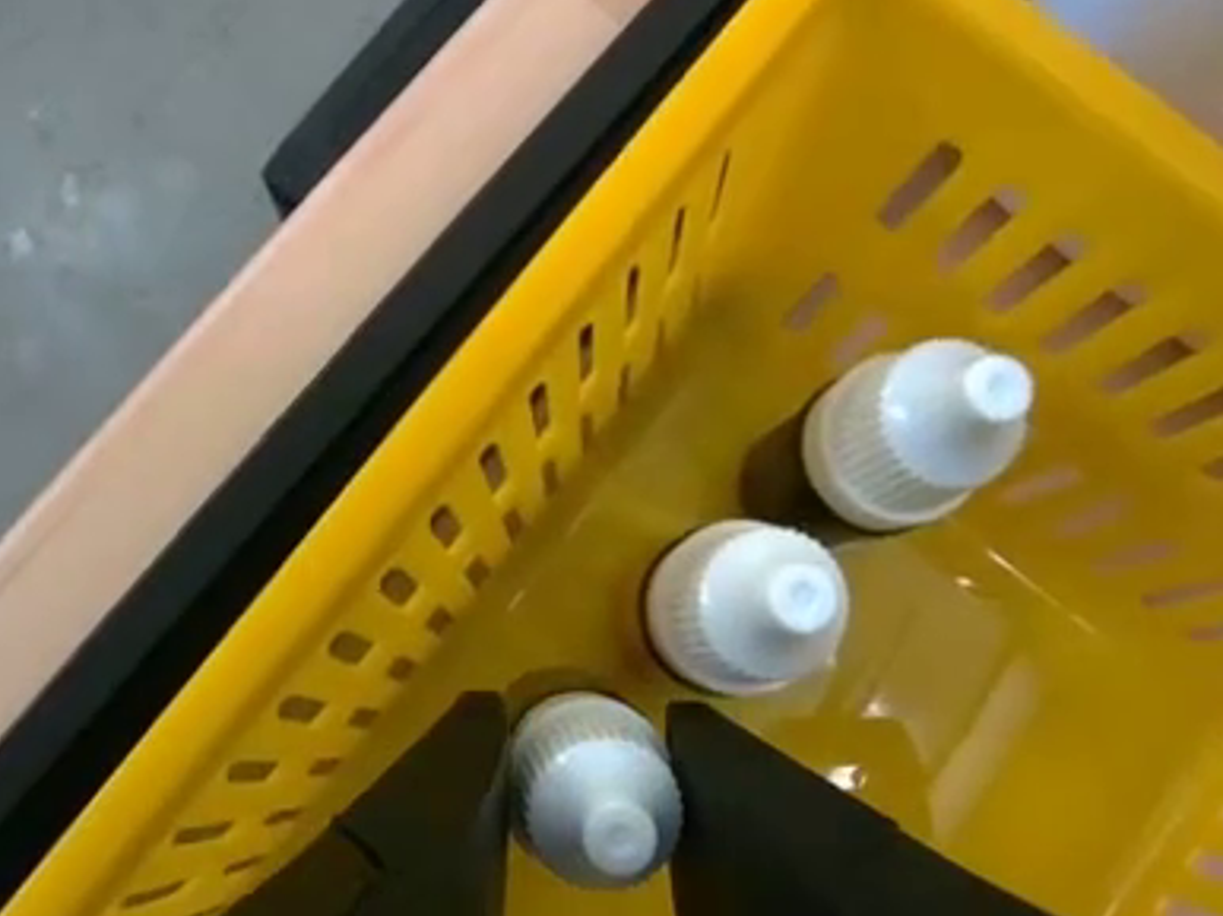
Let's figure out how wide the white cap at 914,426 is.
It measures about 1.5 cm.

What is the length of the white cap at 914,426 at its widest or tallest, whichever is longer?
It comes to about 2.2 cm.

At what distance from the camera does the yellow bin appear?
The yellow bin sits about 13.2 cm away.

